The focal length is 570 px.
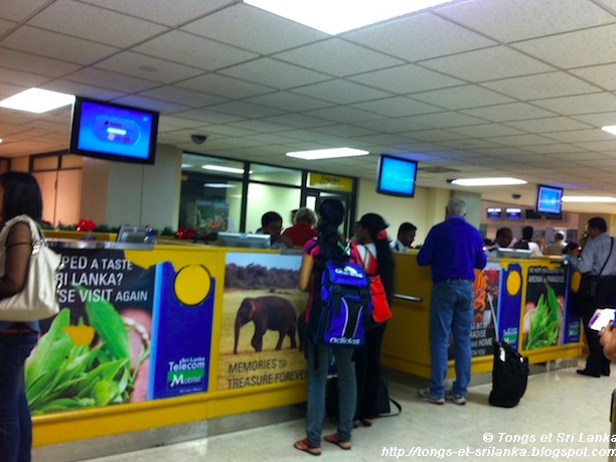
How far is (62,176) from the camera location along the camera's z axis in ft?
36.0

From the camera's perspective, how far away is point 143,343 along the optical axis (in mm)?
3116

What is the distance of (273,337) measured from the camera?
12.1 ft

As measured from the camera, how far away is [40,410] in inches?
110

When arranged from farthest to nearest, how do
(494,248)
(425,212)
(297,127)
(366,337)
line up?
(425,212)
(297,127)
(494,248)
(366,337)

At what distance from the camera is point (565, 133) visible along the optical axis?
20.4 ft

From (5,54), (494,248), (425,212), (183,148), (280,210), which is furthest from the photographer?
(425,212)

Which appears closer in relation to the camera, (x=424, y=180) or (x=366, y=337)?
(x=366, y=337)

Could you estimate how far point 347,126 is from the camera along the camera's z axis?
263 inches

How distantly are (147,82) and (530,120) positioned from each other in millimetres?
3721

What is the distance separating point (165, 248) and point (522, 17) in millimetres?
2327

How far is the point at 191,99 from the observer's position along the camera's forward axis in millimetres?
5703

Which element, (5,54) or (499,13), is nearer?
(499,13)

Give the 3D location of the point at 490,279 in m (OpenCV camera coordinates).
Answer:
(1.65, 0.44, 5.11)

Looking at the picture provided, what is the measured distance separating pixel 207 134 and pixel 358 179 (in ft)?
18.2

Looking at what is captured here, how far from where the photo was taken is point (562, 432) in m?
3.95

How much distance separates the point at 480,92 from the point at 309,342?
271 cm

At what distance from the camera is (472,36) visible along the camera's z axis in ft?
11.2

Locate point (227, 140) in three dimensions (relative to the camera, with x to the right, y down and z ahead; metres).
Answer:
(-1.20, -1.36, 8.49)

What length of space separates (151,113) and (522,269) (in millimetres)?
4281

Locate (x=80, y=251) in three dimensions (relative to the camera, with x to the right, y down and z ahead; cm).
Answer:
(-116, 10, 287)

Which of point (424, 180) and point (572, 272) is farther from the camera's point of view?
point (424, 180)

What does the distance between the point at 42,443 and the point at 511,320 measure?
4.14 meters
